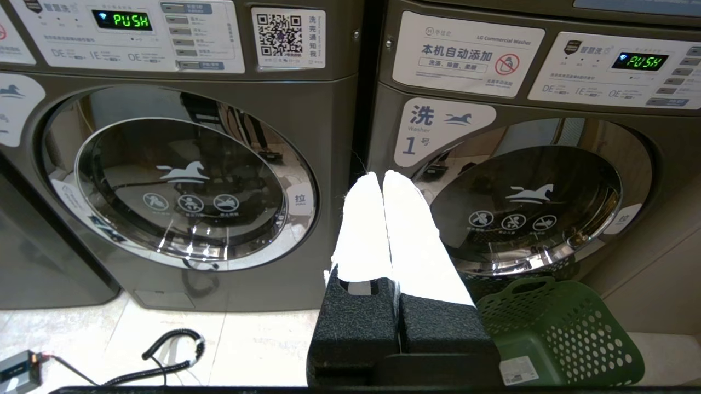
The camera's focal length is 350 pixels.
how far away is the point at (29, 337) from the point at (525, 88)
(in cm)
148.3 cm
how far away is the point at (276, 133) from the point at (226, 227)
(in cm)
32.0 cm
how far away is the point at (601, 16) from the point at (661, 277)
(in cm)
84.4 cm
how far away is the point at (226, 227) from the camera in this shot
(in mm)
842 mm
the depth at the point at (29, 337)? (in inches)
42.6 in
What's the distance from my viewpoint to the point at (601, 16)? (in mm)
453 mm
